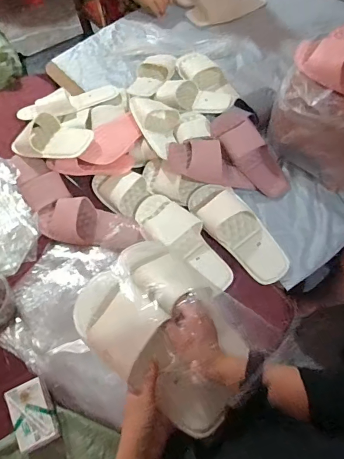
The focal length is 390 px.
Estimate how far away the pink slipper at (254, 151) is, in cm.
95.7
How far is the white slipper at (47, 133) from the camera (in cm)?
95.4
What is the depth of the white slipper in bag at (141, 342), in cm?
57.1
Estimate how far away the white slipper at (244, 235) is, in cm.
88.0
